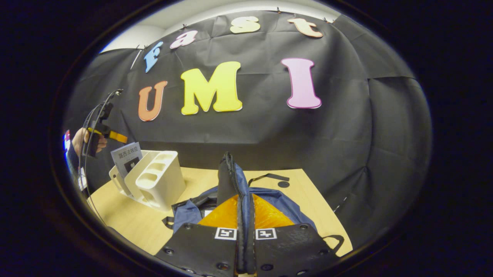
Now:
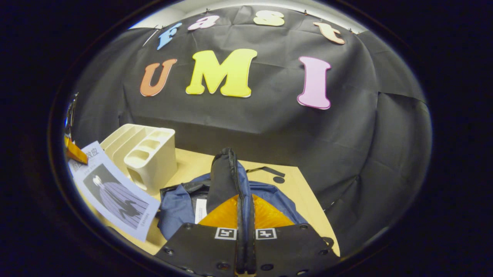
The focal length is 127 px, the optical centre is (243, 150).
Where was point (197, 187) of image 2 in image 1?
[203, 200]
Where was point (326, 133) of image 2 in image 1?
[323, 131]
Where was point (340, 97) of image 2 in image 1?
[330, 92]
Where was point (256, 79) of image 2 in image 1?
[244, 90]
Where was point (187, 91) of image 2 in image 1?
[183, 112]
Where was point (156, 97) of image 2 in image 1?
[155, 121]
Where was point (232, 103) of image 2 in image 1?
[226, 118]
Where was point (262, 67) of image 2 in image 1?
[247, 77]
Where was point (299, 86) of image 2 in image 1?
[287, 90]
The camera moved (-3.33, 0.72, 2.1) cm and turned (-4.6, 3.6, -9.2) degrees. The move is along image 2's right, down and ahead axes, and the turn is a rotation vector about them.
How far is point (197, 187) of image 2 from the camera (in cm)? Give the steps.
In image 1: (203, 200)
Lens distortion: too large to triangulate
Estimated depth ~ 34.7 cm
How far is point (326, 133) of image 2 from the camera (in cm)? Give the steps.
In image 1: (323, 131)
Lens distortion: too large to triangulate
Estimated depth ~ 51.9 cm
